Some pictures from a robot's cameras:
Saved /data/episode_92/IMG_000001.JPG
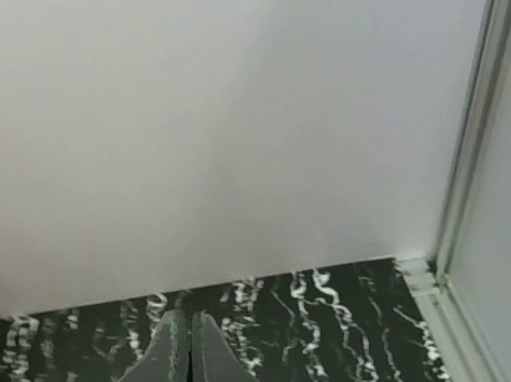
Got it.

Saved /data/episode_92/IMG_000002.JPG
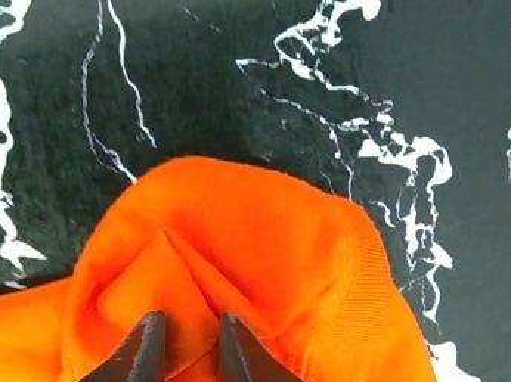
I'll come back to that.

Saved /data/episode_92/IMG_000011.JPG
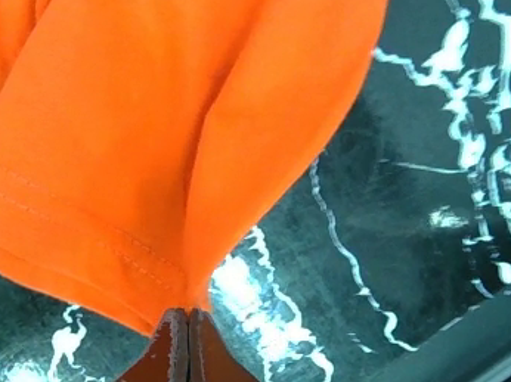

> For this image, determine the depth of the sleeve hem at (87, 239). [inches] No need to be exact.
~6 in
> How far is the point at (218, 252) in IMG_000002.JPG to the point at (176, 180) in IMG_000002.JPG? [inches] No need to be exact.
~1 in
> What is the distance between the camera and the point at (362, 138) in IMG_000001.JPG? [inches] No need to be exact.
~30 in
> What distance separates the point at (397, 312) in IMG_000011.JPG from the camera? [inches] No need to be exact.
~8 in
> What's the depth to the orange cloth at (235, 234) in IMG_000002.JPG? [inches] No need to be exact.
~6 in
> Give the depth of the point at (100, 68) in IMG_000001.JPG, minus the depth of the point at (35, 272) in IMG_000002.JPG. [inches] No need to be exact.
18 in
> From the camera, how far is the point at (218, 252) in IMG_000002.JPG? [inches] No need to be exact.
~6 in
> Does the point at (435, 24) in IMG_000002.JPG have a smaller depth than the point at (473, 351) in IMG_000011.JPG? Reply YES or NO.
YES
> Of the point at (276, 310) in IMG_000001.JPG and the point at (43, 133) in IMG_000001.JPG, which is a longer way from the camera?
The point at (276, 310) in IMG_000001.JPG
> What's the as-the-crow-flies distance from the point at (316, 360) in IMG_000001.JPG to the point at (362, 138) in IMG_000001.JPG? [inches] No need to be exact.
~12 in
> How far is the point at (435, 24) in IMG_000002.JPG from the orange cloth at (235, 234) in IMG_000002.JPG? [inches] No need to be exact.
~4 in
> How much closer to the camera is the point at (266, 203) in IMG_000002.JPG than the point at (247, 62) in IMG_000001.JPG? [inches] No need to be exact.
20 in
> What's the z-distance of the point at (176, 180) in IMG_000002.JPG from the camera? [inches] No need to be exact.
~6 in
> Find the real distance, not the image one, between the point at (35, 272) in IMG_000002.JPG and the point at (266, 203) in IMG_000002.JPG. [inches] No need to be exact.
~3 in
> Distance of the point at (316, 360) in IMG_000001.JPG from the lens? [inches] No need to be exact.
~31 in
